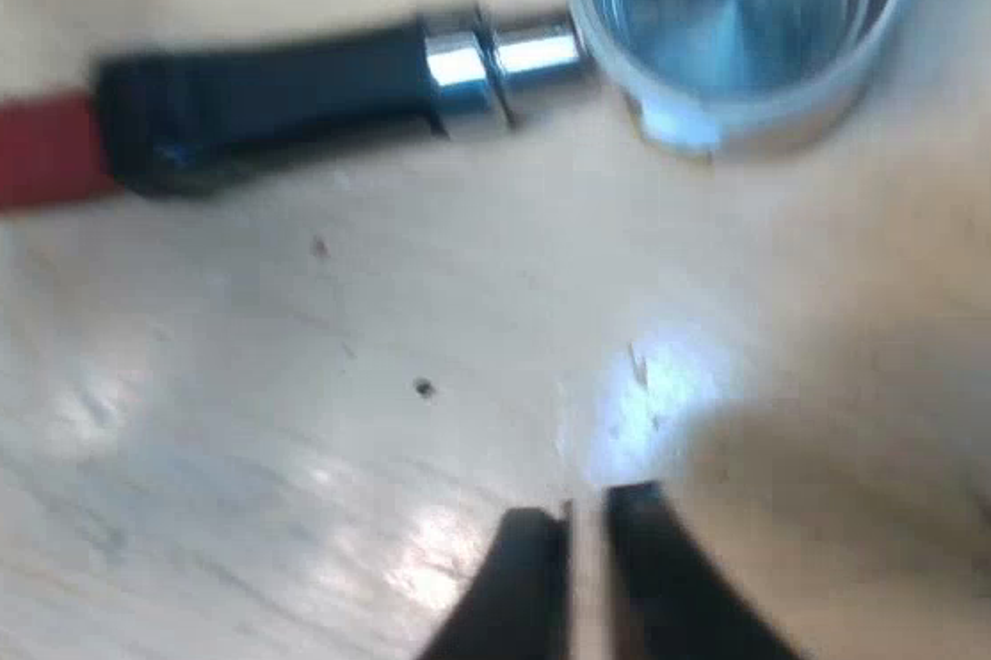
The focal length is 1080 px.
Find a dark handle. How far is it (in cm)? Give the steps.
Location: (191, 121)
Opposite edges: (102, 132), (433, 92)
Apparent span = √((433 − 102)² + (132 − 92)²) = 333 px
True span ≈ 6.9 cm
Depth = focal length × true span ÷ apparent span = 1080 × 6.9 ÷ 333 = 22.4 cm
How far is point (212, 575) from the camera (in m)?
0.250
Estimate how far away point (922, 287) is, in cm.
22.2
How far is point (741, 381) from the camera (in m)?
0.228
